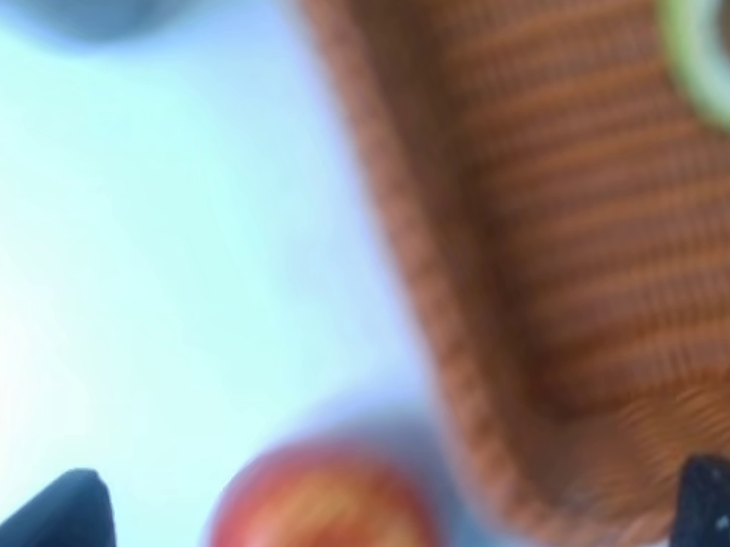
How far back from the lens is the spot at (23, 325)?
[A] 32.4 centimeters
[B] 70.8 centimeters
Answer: A
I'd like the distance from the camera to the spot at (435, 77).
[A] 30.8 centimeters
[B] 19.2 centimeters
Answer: A
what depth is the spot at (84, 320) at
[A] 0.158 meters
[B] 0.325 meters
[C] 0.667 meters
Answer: B
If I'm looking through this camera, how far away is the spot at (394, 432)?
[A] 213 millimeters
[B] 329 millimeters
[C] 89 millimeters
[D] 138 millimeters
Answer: B
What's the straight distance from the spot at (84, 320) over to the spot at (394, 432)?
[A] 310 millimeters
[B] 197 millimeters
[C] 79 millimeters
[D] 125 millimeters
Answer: D
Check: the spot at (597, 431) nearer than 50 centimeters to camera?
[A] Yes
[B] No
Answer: A
